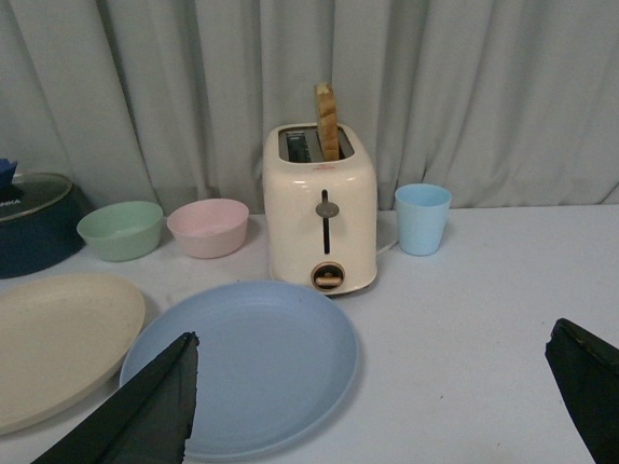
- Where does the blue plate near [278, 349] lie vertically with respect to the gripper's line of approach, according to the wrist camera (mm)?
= down 259
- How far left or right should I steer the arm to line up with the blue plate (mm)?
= left 53
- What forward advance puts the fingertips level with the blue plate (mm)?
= 258
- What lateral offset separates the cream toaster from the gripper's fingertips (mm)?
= left 8
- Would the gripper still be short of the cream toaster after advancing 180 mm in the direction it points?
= yes
